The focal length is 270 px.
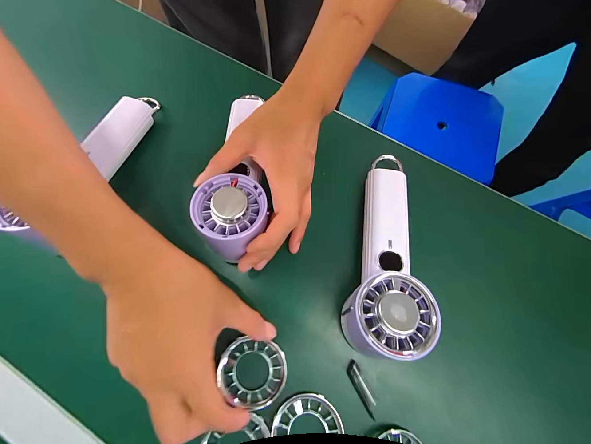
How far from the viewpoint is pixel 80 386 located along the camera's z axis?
0.281 m

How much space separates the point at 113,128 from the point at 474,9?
1.623 m

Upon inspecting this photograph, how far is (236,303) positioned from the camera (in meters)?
0.219

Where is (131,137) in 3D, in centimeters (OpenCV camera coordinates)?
(-17.7, -9.1, 29.6)

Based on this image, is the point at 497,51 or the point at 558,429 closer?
the point at 558,429

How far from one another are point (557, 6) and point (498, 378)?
2.210 ft

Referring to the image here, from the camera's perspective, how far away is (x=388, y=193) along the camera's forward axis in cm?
27.3

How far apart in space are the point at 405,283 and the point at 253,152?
0.558 ft

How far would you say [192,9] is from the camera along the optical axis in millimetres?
485

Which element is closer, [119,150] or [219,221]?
[219,221]

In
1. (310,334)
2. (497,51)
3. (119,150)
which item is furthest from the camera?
(497,51)

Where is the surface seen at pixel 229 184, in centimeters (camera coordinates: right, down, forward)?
(-6.0, -3.4, 24.8)

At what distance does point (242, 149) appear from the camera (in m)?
0.245

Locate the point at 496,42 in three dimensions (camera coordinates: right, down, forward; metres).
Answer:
(0.446, -0.397, 0.607)

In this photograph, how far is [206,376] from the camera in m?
0.186

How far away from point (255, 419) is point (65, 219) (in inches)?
8.35

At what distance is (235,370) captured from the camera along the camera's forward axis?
24.3 cm

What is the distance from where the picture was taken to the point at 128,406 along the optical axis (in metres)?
0.301

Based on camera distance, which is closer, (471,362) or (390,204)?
(390,204)

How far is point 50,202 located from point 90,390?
0.764 feet

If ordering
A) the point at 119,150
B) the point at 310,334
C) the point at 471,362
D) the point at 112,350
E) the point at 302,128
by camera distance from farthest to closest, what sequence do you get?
the point at 471,362 → the point at 310,334 → the point at 119,150 → the point at 302,128 → the point at 112,350

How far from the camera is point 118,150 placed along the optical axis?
0.942 feet
